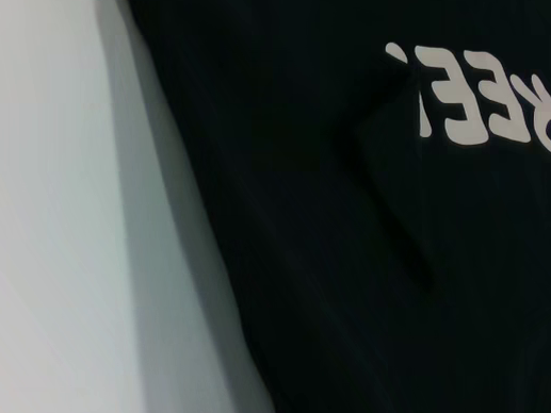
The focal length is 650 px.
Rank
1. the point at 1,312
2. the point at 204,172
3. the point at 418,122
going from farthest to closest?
the point at 418,122 → the point at 204,172 → the point at 1,312

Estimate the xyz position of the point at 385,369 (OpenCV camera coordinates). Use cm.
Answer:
(3.8, 5.7, 22.6)

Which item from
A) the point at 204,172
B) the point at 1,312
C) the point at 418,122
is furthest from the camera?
the point at 418,122

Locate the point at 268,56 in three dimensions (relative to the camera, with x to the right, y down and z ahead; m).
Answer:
(-0.003, -0.054, 0.237)

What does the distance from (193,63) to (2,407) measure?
0.403 ft

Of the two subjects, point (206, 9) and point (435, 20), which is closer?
point (206, 9)

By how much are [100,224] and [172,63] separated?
6.3 centimetres

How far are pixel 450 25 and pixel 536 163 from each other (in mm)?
84

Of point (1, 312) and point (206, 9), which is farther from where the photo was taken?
point (206, 9)

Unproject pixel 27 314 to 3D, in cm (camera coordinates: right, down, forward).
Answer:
(-6.4, 2.8, 16.5)

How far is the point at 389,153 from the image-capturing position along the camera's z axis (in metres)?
0.259

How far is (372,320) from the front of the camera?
0.229 meters

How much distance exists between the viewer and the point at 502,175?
1.041ft

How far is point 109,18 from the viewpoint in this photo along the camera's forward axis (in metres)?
0.215

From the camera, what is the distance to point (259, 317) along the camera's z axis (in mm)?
203

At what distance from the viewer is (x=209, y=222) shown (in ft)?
0.693

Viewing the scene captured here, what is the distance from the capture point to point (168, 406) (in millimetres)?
180

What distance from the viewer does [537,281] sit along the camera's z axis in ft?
0.999

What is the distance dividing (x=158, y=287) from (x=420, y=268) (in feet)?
0.366

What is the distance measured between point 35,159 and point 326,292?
0.100 metres

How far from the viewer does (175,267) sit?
0.646 ft

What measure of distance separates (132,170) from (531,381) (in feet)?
0.621

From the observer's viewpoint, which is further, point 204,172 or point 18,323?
point 204,172
